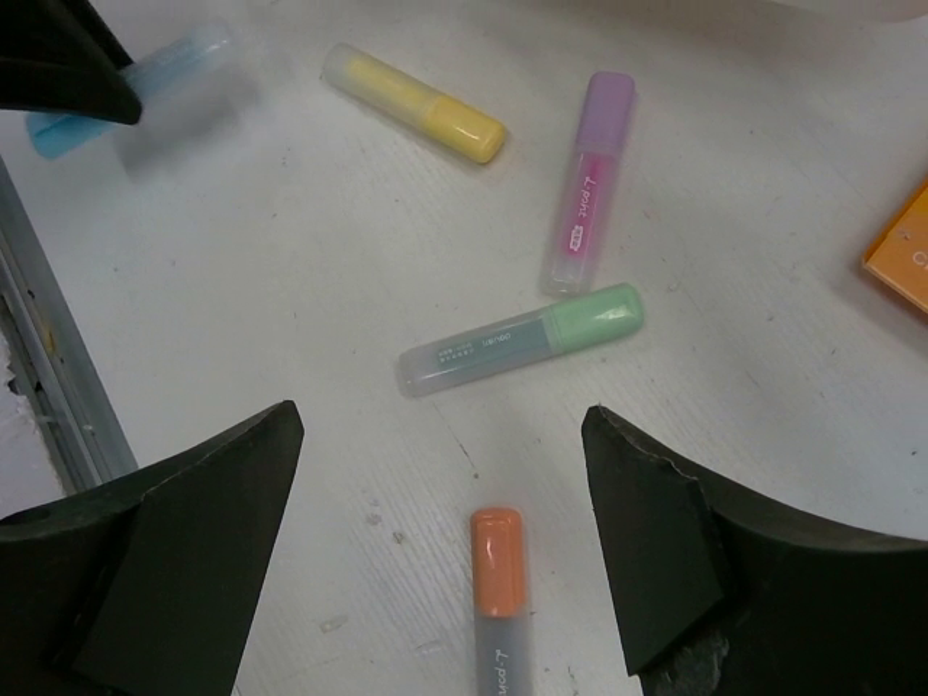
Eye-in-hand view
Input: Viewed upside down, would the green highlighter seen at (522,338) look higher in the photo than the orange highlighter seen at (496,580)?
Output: no
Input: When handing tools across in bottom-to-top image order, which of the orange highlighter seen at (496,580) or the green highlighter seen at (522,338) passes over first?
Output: the orange highlighter
